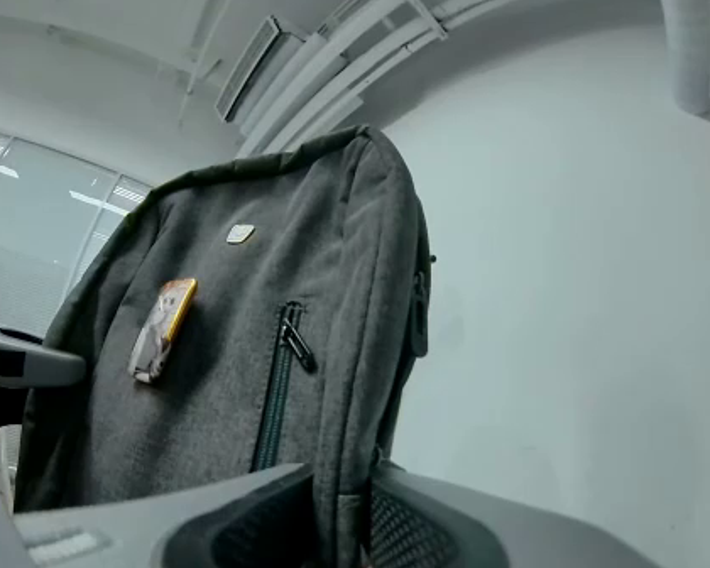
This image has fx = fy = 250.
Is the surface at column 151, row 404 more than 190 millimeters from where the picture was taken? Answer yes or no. no
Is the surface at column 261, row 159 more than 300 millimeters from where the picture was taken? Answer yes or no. no
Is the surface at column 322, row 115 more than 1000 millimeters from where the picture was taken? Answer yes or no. yes
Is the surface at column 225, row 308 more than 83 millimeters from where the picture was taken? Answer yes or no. yes
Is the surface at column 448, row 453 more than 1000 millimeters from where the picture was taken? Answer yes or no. no
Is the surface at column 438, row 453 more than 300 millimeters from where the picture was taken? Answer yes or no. yes
